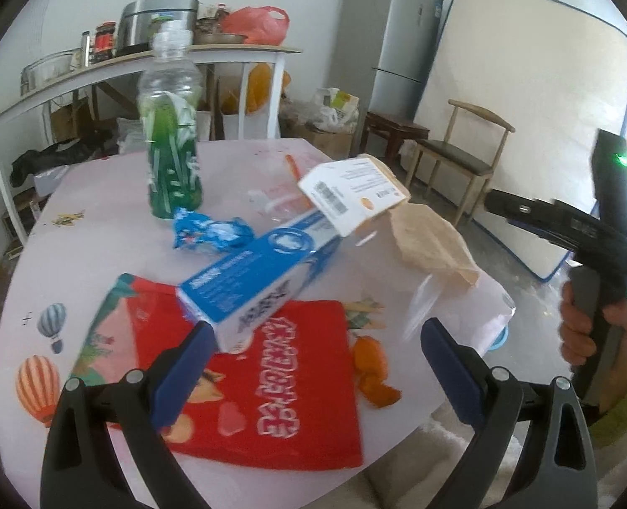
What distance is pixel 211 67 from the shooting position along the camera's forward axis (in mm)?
1134

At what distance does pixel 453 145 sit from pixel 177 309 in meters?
1.647

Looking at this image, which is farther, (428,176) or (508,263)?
(428,176)

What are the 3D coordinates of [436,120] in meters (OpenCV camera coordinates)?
(0.901, -0.990, 1.555)

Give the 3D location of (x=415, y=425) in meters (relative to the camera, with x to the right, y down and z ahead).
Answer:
(0.072, 0.123, 0.143)

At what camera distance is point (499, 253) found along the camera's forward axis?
1249mm

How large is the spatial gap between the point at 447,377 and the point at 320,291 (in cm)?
16.1

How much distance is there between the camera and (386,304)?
0.760 ft

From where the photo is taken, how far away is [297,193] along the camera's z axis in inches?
11.33

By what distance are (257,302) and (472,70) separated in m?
1.976

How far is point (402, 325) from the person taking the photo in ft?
0.699

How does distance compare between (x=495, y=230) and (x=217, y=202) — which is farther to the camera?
(x=495, y=230)

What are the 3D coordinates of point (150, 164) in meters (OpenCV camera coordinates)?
(-0.175, -0.096, 0.223)

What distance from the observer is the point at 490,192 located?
160 millimetres

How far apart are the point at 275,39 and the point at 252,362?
3.628ft

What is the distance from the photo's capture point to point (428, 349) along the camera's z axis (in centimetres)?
9.9

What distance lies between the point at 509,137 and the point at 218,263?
67.76 inches

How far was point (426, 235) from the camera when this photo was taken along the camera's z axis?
0.228m

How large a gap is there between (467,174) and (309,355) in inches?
48.94

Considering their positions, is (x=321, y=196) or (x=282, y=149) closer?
(x=321, y=196)

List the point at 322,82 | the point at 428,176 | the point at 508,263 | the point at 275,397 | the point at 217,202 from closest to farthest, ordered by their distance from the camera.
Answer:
1. the point at 275,397
2. the point at 217,202
3. the point at 508,263
4. the point at 428,176
5. the point at 322,82

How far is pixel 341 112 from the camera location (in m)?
1.718

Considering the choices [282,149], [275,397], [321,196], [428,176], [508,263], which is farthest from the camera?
[428,176]
